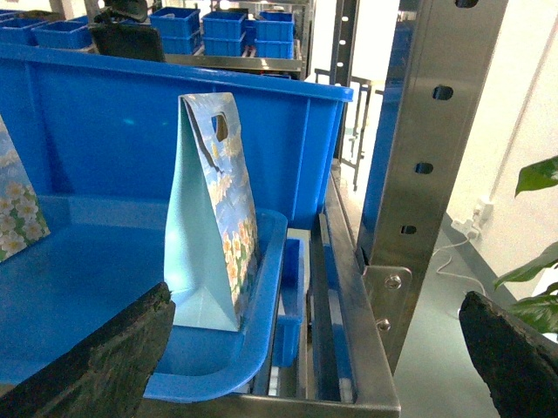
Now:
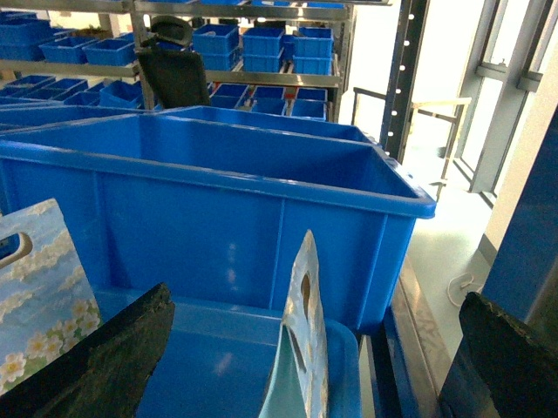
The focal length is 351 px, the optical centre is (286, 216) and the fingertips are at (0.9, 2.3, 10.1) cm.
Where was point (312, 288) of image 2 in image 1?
[231, 134]
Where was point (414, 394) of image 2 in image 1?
[333, 246]
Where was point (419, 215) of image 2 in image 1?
[338, 98]
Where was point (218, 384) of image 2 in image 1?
[157, 259]
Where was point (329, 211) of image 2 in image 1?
[259, 101]
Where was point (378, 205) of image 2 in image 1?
[300, 89]
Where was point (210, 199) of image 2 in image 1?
[148, 92]
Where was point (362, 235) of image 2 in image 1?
[290, 123]
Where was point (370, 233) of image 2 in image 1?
[297, 121]
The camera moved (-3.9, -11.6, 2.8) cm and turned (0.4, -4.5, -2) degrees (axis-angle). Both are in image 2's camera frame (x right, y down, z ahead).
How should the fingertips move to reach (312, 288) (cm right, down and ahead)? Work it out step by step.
Same point in image 1: (231, 134)
Lens distortion: small
Corrected for the turn = (231, 134) rotated by (-0.4, 4.5, 2) degrees = (262, 136)
Disparity in y = 136 - 288 = -152 px
Pixels from centre = 136 - 216 = -80 px
Depth = (focal length × move down - pixels from centre × move ahead) / disparity = (351 × (-11.6) - (-80) × 2.8) / (-152) = (-4071.6 - (-224)) / (-152) = -3847.6 / (-152) = 25.3 cm
Right of the camera = (x - centre x) × depth / focal length = (312 - 286) × 25.3 / 351 = 1.9 cm
Down from the camera = (y - centre y) × depth / focal length = (288 - 216) × 25.3 / 351 = 5.2 cm
Offset = (right, down, depth) - fingertips = (1.9, 5.2, 25.3) - (0.9, 2.3, 10.1) = (1.0, 2.9, 15.2) cm
Between the fingers? no
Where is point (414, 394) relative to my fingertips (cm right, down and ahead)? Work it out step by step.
Same point in image 1: (333, 246)
Lens distortion: small
Corrected for the turn = (333, 246) rotated by (-0.4, 4.5, 2) degrees = (360, 251)
Disparity in y = 251 - 394 = -143 px
Pixels from centre = 251 - 216 = 35 px
Depth = (focal length × move down - pixels from centre × move ahead) / disparity = (351 × (-11.6) - 35 × 2.8) / (-143) = (-4071.6 - 98) / (-143) = -4169.6 / (-143) = 29.2 cm
Right of the camera ≈ 10.7 cm
Down from the camera ≈ 15.0 cm
Offset = (right, down, depth) - fingertips = (10.7, 15.0, 29.2) - (0.9, 2.3, 10.1) = (9.8, 12.7, 19.1) cm
Between the fingers? no
